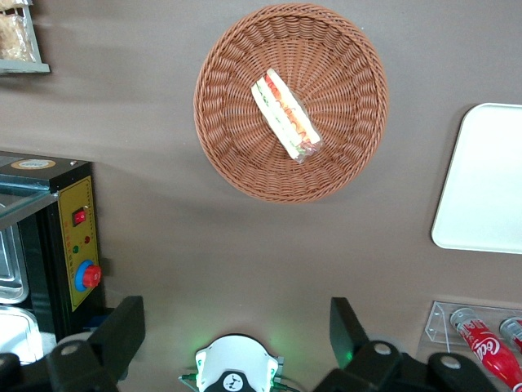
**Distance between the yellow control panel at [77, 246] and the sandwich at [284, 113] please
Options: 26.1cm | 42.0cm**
42.0cm

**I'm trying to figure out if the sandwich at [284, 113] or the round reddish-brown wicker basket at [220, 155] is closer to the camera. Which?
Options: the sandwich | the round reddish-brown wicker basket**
the sandwich

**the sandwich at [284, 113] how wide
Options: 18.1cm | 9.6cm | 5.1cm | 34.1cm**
5.1cm

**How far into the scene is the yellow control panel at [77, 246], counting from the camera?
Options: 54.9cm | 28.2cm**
54.9cm

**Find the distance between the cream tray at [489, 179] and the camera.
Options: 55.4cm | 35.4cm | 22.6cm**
55.4cm

